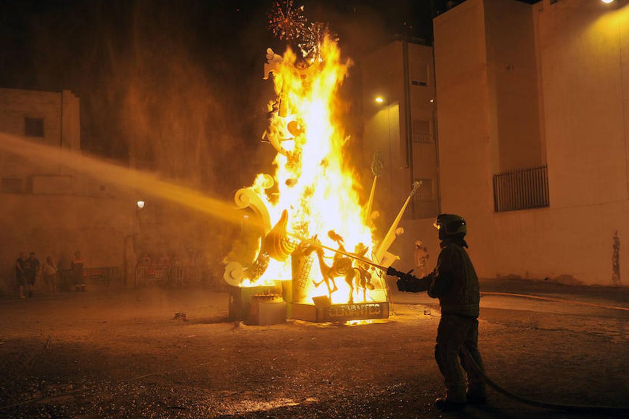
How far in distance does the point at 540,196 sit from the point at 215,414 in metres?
18.9

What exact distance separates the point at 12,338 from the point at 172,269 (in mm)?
17642

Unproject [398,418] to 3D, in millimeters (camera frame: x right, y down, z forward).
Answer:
(734, 1816, 4815)

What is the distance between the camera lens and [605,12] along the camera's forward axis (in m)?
18.4

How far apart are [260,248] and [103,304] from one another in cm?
758

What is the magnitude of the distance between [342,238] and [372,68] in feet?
73.7

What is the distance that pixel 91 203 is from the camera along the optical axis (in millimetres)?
27014

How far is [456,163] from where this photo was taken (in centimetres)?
2441

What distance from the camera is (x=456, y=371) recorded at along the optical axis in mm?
5135

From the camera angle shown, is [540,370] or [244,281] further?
[244,281]

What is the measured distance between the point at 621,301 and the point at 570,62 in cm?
956

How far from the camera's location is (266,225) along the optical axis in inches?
461

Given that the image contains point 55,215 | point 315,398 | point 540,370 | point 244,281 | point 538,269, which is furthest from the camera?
point 55,215

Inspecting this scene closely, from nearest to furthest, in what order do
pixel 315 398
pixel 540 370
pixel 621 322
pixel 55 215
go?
pixel 315 398, pixel 540 370, pixel 621 322, pixel 55 215

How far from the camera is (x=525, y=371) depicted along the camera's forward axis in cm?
653

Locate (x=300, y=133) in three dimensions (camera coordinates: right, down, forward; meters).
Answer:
(-0.32, -1.76, 12.64)

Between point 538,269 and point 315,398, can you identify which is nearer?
point 315,398

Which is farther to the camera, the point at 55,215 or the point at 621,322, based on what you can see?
the point at 55,215

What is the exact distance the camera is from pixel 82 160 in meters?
29.0

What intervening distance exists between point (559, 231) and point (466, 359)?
16.3 m

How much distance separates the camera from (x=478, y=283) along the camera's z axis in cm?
543

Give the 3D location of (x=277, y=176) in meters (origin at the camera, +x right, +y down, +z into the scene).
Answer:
(-0.87, -0.78, 12.83)

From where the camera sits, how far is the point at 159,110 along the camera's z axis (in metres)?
27.5
